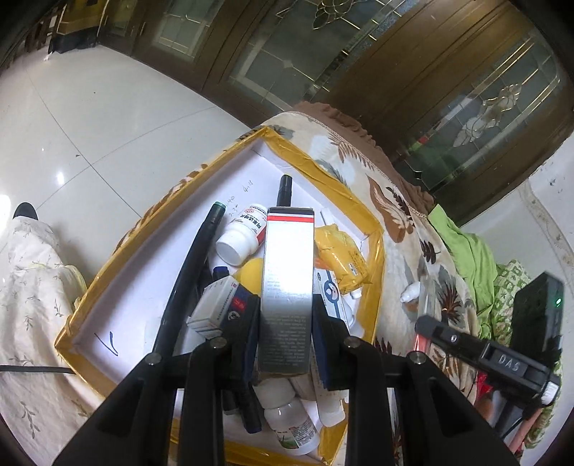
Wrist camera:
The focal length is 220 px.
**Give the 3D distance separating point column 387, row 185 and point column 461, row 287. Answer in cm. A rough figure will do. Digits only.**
35

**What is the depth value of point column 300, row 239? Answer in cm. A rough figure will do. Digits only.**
12

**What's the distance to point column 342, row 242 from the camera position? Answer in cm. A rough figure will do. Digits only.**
22

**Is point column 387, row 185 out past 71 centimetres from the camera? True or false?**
False.

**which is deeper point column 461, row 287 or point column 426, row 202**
point column 426, row 202

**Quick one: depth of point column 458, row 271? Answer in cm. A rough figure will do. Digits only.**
48

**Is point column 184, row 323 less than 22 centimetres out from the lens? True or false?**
True.

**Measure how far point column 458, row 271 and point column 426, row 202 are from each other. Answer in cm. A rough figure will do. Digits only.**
23

